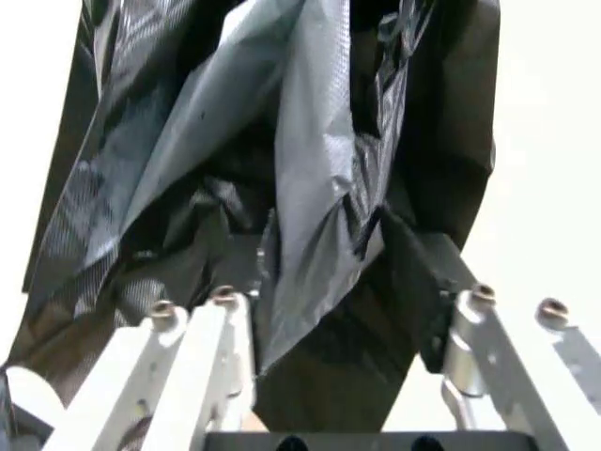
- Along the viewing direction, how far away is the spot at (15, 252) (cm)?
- The camera is 29.3cm from the spot at (15, 252).
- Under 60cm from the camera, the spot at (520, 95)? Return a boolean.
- true
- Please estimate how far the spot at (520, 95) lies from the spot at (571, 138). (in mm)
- Roughly 53mm.
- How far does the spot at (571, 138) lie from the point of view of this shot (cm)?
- The depth is 25.5cm.
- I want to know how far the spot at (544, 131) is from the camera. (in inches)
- Depth: 10.0in.
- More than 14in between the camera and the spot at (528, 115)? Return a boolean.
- false
